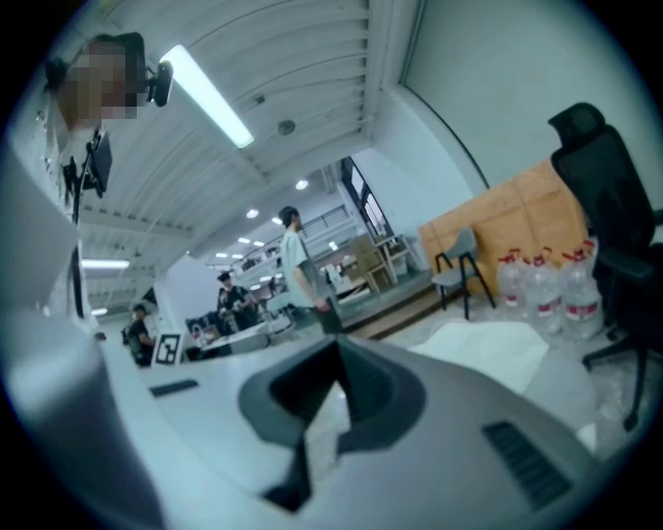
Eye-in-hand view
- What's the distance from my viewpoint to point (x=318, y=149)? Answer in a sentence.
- From where the picture was taken, point (x=318, y=149) is about 2.18 m away.
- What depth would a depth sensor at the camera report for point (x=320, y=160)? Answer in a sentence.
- From the viewpoint of this photo, point (x=320, y=160) is 2.23 m away.
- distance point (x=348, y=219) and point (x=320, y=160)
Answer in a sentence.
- The actual distance between point (x=348, y=219) and point (x=320, y=160) is close to 2.49 m.
